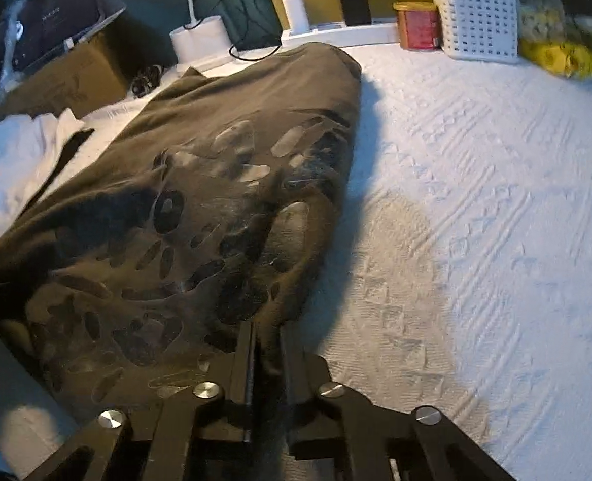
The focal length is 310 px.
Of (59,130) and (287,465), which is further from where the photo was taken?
(59,130)

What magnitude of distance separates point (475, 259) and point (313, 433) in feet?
0.358

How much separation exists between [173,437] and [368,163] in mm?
178

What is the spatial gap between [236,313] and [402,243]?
84 mm

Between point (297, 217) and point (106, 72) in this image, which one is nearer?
point (297, 217)

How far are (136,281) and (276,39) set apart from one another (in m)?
0.463

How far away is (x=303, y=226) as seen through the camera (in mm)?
141

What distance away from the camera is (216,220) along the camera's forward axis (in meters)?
0.145

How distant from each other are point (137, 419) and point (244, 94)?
23.9cm

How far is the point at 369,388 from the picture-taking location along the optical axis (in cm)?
10.6

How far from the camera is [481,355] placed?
4.04 inches

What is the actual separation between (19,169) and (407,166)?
0.477m

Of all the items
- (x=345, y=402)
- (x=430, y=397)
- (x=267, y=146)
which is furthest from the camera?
(x=267, y=146)

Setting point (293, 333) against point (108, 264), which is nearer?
point (293, 333)

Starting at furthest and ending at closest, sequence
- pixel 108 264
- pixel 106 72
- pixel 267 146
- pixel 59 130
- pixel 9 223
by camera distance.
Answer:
pixel 106 72, pixel 59 130, pixel 9 223, pixel 267 146, pixel 108 264

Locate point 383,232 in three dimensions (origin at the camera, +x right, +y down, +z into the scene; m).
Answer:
(0.044, -0.004, 0.152)

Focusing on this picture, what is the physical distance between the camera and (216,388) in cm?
7.5

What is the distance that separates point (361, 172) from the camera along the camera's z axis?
185 mm

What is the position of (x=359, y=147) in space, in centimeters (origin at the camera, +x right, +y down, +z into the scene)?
(4.4, -6.2, 20.2)

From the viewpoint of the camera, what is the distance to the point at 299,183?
153 mm

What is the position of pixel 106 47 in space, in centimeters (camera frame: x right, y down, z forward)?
(-30.3, -32.6, 37.7)

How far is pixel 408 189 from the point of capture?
0.167 meters

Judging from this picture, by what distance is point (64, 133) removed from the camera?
32.6 centimetres
